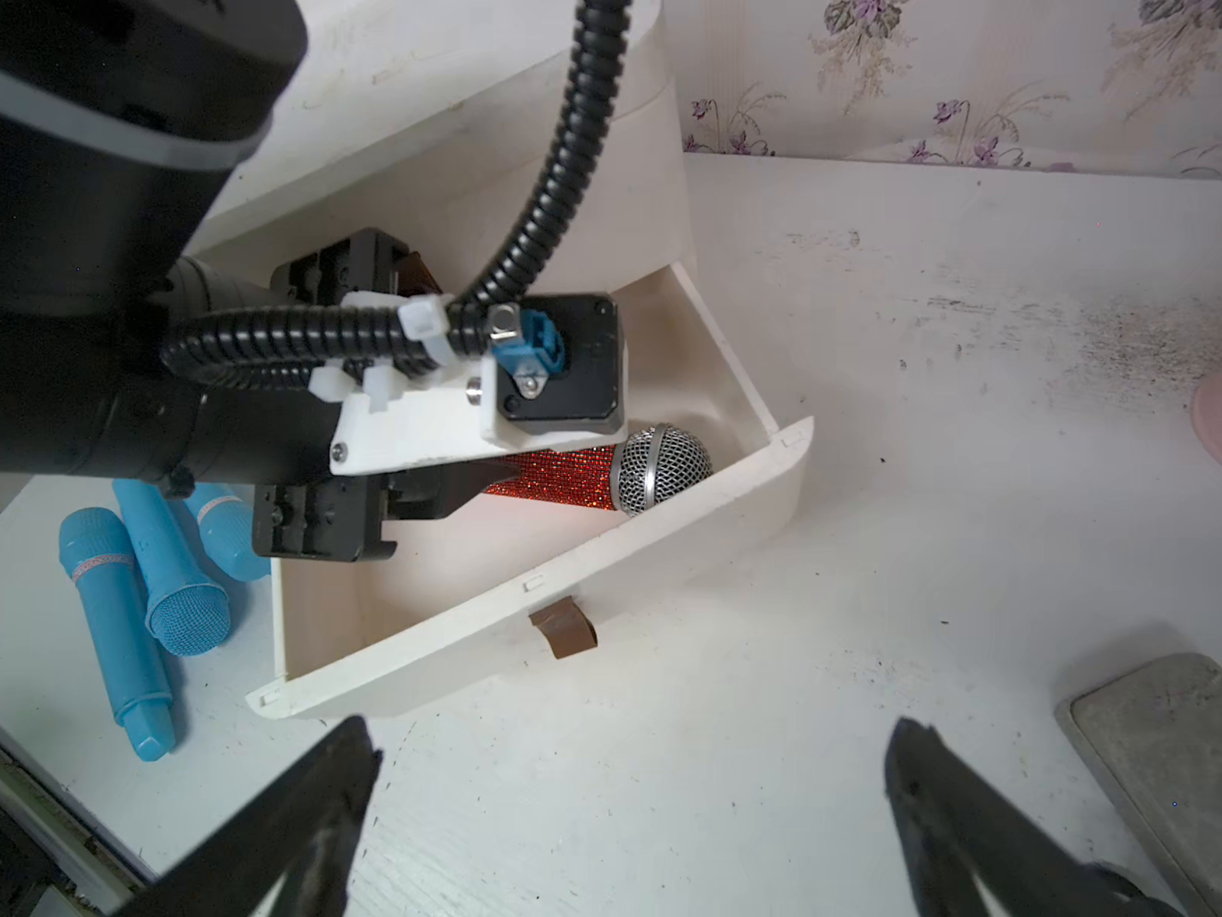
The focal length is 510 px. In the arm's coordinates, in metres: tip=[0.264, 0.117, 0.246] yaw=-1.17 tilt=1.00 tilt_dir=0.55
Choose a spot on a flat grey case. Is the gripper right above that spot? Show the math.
Flat grey case: at (1216, 787)
Going straight down, the gripper lands at: (710, 766)
Gap right in the image ≈ 0.223 m
Gap up in the image ≈ -0.007 m
Image right, in the arm's axes = (cos(yaw), sin(yaw)) = (cos(-1.17), sin(-1.17)) = (0.390, -0.921)
Image up, in the arm's axes = (-sin(yaw), cos(yaw)) = (0.921, 0.390)
Move = gap right * image right + gap up * image up = 0.223 * (0.390, -0.921) + (-0.007) * (0.921, 0.390) = (0.081, -0.208) m
Goal = tip + move = (0.264, 0.117) + (0.081, -0.208) = (0.345, -0.091) m
Distance to move = sqrt(0.081^2 + (-0.208)^2) = 0.223 m
Lined up (within 0.02 m)? 0.223 >= 0.02, so no
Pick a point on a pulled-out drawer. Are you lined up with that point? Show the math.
Pulled-out drawer: at (517, 604)
Going straight down, the gripper lands at: (710, 766)
Gap right in the image ≈ -0.068 m
Gap up in the image ≈ 0.054 m
Image right, in the arm's axes = (cos(yaw), sin(yaw)) = (cos(-1.17), sin(-1.17)) = (0.390, -0.921)
Image up, in the arm's axes = (-sin(yaw), cos(yaw)) = (0.921, 0.390)
Move = gap right * image right + gap up * image up = -0.068 * (0.390, -0.921) + 0.054 * (0.921, 0.390) = (0.023, 0.084) m
Goal = tip + move = (0.264, 0.117) + (0.023, 0.084) = (0.287, 0.201) m
Distance to move = sqrt(0.023^2 + 0.084^2) = 0.087 m
Lined up (within 0.02 m)? 0.087 >= 0.02, so no
